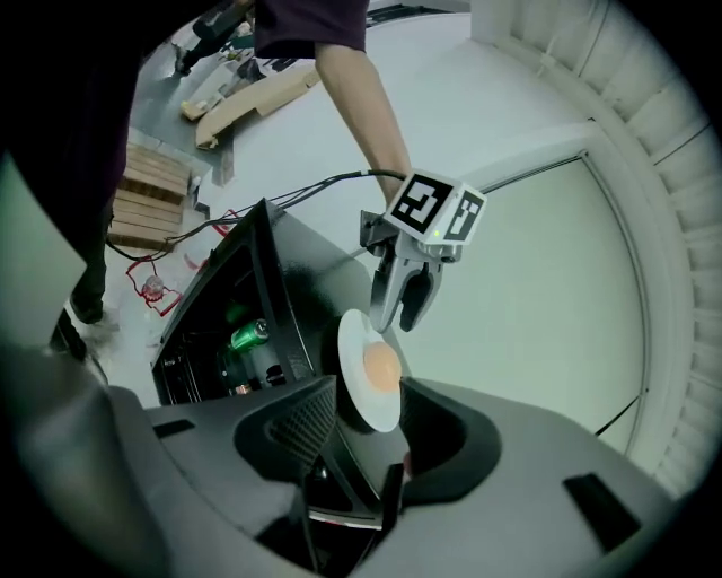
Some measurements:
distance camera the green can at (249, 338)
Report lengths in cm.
approx. 36.4 centimeters

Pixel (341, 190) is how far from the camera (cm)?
approx. 71.7 centimeters

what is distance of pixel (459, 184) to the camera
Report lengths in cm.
approx. 11.9 centimeters

